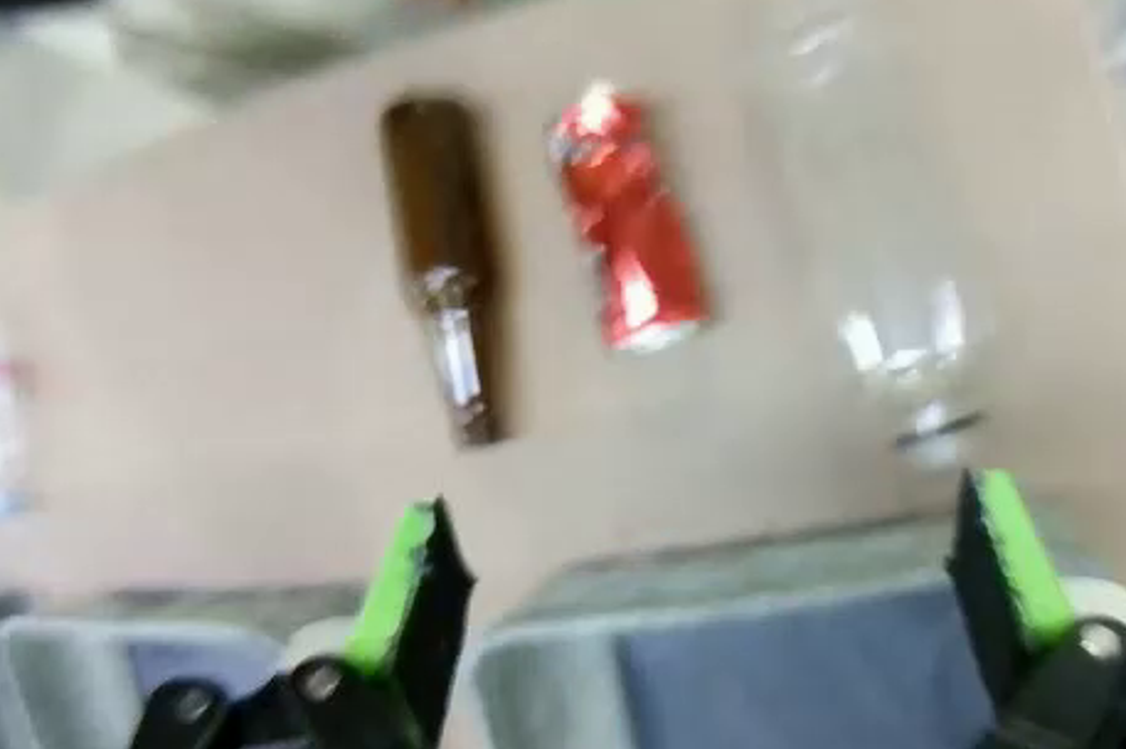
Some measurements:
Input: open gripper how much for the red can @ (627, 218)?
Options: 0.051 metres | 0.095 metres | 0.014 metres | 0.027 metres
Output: 0.051 metres
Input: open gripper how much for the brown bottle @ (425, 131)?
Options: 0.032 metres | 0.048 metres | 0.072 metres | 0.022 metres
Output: 0.048 metres
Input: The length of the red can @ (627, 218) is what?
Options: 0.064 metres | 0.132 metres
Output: 0.132 metres
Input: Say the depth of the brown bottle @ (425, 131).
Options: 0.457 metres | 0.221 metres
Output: 0.457 metres
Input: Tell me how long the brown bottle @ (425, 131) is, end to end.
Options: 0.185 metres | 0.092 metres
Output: 0.185 metres
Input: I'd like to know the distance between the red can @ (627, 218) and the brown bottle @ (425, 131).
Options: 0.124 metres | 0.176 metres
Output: 0.124 metres
